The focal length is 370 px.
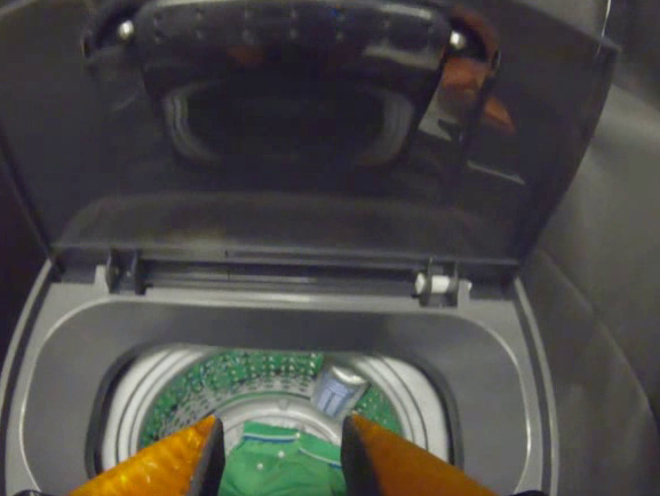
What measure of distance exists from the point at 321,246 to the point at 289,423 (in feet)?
0.512

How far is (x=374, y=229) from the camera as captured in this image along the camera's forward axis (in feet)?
0.803

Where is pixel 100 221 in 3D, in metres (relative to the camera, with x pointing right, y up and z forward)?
(-0.159, 0.025, 0.222)

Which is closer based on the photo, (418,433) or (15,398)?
(15,398)

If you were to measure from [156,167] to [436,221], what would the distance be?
183 millimetres

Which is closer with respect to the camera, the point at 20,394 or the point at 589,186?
the point at 20,394

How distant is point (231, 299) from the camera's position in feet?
0.764

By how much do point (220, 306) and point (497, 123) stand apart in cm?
21.6

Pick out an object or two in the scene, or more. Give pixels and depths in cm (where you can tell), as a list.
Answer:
- green garment [281, 491]
- top-loading washing machine [53, 400]: 18.6 cm
- drum [190, 391]: 25.3 cm
- small grey-blue fitting [339, 391]: 26.2 cm

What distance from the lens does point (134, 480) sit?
7.7 cm

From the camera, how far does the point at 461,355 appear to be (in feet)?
0.783

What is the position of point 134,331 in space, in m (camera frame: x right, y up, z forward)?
(-0.141, -0.068, 0.234)

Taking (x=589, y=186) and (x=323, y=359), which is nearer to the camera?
(x=323, y=359)

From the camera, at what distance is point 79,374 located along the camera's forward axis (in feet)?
0.710

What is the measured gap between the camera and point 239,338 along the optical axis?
247 mm

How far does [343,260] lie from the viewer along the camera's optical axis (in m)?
0.252

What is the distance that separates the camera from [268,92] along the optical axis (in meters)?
0.173

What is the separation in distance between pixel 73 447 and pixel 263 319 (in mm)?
187
